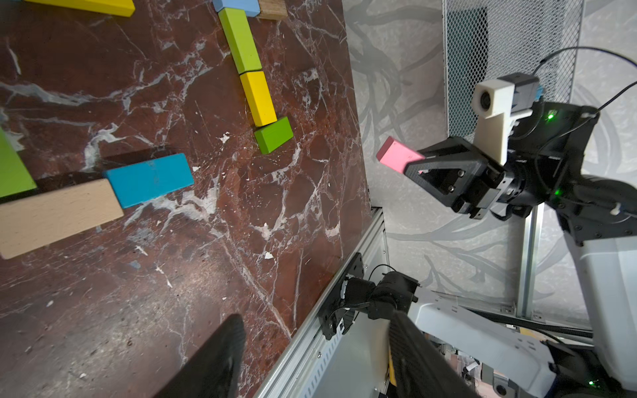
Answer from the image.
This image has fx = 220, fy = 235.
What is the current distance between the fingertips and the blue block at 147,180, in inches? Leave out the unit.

7.2

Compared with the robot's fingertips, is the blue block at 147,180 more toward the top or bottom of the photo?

top

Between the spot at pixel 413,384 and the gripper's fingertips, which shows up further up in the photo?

the gripper's fingertips

